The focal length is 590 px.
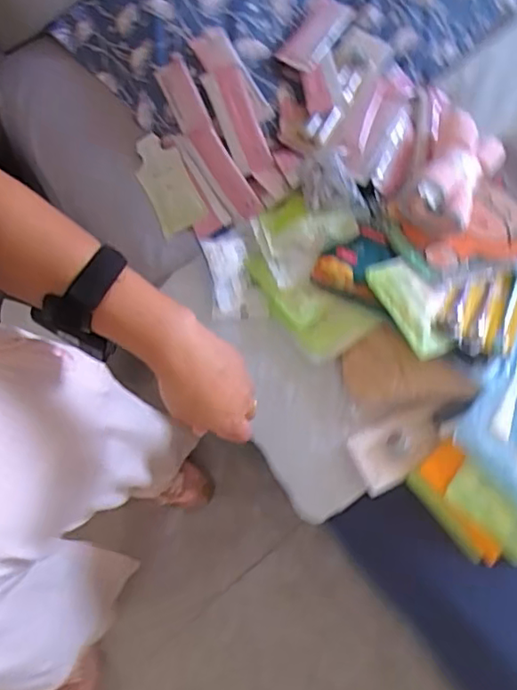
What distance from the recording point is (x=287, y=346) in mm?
816

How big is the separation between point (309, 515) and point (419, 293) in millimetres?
333

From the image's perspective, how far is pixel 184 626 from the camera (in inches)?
46.14

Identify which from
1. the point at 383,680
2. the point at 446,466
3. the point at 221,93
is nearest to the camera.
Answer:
the point at 446,466

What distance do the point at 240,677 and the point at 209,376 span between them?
36.97 inches

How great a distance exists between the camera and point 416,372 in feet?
2.537

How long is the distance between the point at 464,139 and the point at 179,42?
1.432 ft

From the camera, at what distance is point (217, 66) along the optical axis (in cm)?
83.4

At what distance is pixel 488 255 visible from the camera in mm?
831

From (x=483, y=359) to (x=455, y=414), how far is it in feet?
0.258

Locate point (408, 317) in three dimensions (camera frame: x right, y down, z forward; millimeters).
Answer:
(190, -36, 749)

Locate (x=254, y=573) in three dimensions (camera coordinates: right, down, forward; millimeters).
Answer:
(-9, 440, 1183)

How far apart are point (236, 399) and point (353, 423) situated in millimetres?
362

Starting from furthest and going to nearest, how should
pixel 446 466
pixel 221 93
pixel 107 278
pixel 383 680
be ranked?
pixel 383 680 → pixel 221 93 → pixel 446 466 → pixel 107 278

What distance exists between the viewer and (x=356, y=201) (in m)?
0.828

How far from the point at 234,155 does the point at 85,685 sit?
0.996 meters

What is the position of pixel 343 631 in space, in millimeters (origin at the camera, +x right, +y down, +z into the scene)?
(157, 524, 1135)

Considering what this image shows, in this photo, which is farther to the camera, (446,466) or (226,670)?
(226,670)

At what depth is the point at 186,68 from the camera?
0.838 m

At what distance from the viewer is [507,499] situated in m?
0.745

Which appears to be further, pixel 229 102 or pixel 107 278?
pixel 229 102

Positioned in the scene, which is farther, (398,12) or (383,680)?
(383,680)

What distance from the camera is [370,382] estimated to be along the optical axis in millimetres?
791
